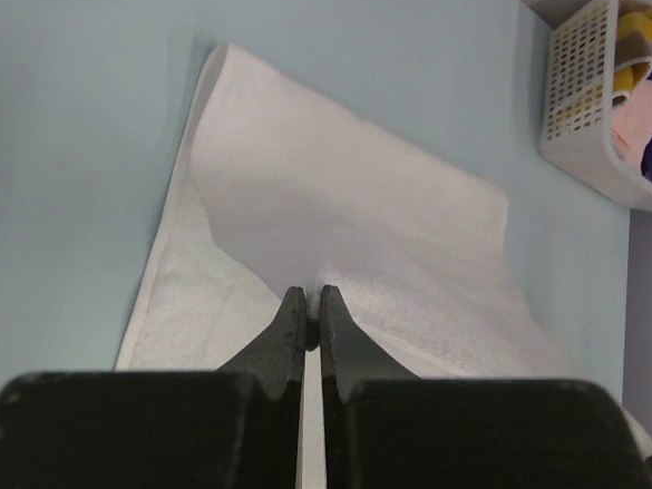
the spot at pixel (313, 58) distance from lens: 38.9 centimetres
sensor-to-spot at pixel (315, 466) distance: 36.2 centimetres
the spot at pixel (646, 52) depth: 52.4 centimetres
the spot at pixel (264, 74) depth value: 35.4 centimetres
the spot at pixel (607, 88) distance to camera: 51.7 centimetres
camera range to the spot at pixel (23, 300): 26.0 centimetres
